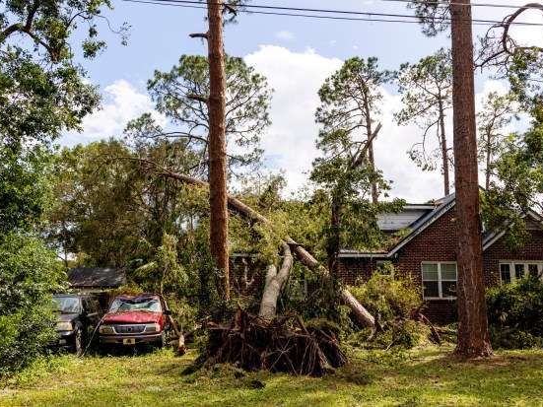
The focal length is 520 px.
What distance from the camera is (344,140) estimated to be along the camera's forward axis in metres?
14.9

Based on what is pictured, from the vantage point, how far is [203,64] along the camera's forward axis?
2683cm

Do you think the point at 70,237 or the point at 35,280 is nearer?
the point at 35,280

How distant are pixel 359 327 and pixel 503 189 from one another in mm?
5779

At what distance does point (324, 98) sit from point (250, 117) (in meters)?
5.58

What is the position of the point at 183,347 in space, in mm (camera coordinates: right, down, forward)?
(-2310, 3791, 13667)

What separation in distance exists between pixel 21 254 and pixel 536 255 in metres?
19.8

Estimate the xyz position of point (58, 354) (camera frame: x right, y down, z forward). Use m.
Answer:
(-5.29, 3.74, 12.93)

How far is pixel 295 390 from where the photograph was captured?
8425 mm

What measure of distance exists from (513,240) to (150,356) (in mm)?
10164

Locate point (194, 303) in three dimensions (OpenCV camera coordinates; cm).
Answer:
(-226, 293, 1525)

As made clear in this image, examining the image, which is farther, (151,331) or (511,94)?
(511,94)

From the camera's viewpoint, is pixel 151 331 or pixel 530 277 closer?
pixel 151 331

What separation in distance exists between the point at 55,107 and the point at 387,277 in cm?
1275

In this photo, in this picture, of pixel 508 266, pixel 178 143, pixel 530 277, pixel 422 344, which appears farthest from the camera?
pixel 178 143

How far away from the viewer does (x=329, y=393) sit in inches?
321

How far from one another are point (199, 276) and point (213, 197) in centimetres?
230

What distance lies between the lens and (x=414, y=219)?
27.1 meters

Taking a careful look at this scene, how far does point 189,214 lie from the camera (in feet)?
61.9

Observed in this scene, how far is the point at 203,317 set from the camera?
45.8 ft

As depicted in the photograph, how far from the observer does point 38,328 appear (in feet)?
36.4

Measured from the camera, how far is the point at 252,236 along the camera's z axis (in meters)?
16.8

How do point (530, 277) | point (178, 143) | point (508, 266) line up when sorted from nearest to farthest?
point (530, 277) → point (508, 266) → point (178, 143)
